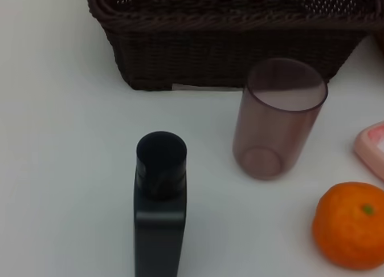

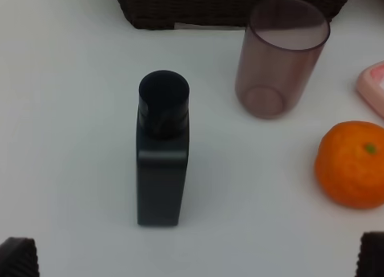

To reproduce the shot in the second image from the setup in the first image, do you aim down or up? down
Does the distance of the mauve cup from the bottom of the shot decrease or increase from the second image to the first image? decrease
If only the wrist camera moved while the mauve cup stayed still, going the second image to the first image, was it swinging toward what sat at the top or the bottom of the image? the top
